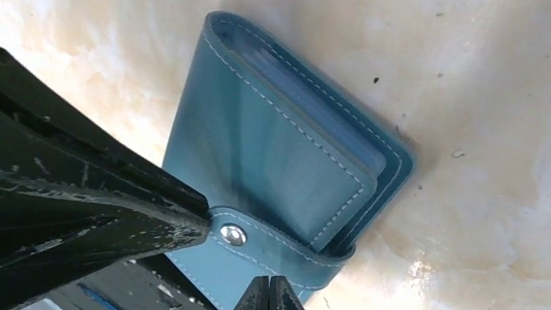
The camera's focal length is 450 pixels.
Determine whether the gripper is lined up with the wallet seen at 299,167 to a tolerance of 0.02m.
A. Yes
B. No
B. No
